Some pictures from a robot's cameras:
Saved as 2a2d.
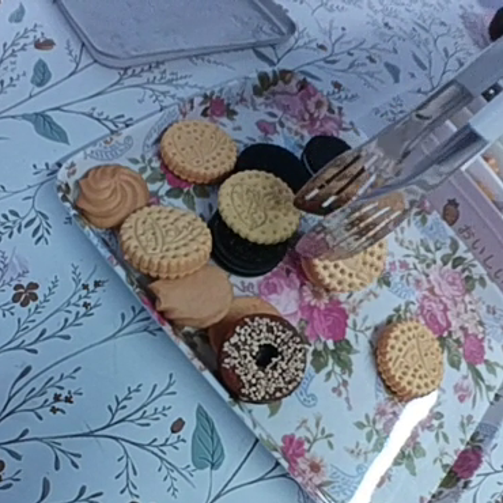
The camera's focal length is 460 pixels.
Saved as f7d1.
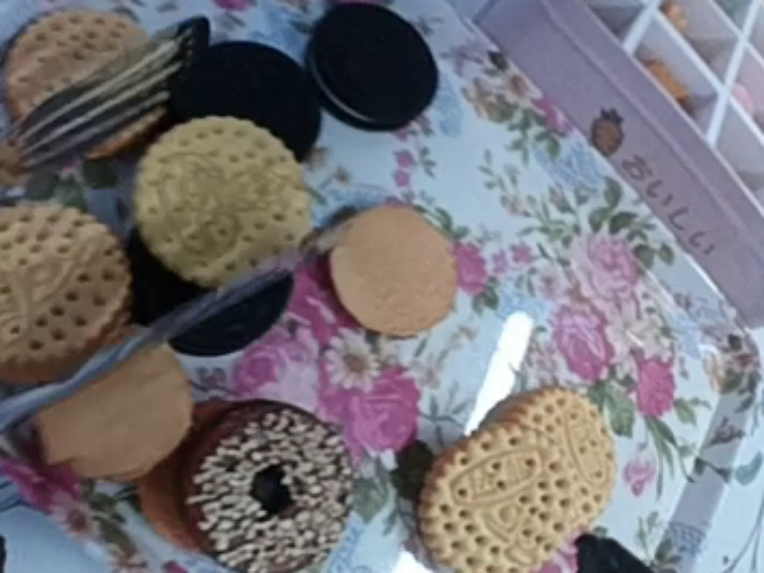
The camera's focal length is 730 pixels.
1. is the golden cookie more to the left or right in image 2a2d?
Left
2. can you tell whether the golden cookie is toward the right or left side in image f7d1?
Left
